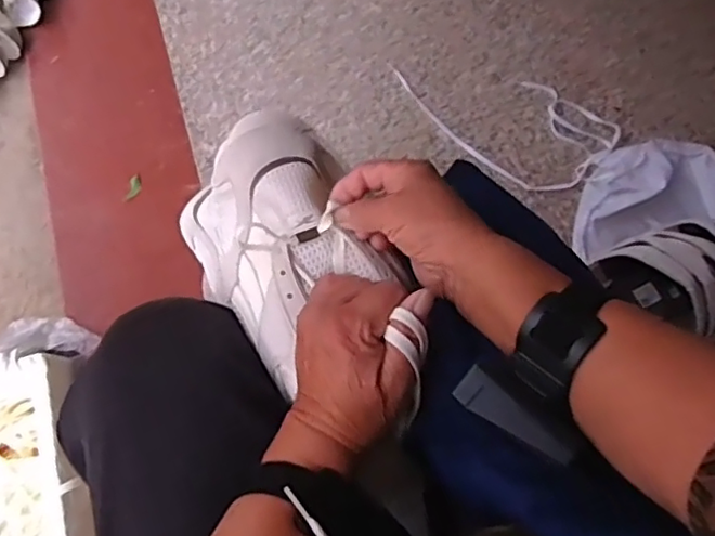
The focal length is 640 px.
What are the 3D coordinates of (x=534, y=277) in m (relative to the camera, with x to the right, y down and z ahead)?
(0.100, 0.003, 0.375)

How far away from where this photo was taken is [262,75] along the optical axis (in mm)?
981

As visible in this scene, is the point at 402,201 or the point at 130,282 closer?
the point at 402,201

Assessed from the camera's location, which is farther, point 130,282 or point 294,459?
point 130,282

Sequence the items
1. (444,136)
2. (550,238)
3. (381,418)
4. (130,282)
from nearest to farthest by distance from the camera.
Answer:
(381,418), (550,238), (130,282), (444,136)

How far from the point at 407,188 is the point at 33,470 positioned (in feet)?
1.841

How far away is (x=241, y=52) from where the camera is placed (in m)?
0.992

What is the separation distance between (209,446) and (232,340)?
3.26 inches

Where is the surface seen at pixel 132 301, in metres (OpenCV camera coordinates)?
(-0.303, 0.041, 0.862)

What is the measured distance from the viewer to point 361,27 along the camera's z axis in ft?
3.353

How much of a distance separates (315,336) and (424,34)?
2.546 ft

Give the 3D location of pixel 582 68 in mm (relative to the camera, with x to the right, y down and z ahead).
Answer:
(362, -326, 1021)

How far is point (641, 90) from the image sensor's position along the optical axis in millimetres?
1001

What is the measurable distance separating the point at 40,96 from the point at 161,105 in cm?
18.8

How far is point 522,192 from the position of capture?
0.939m

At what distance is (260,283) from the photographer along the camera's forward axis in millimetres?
454

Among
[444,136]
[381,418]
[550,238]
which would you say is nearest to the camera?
[381,418]

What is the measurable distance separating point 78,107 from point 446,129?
1.851 feet

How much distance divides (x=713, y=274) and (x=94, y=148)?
840 mm

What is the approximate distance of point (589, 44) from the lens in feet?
3.393

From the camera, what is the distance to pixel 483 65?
101.3cm

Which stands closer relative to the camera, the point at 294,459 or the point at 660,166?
the point at 294,459

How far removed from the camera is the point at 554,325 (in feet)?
1.185
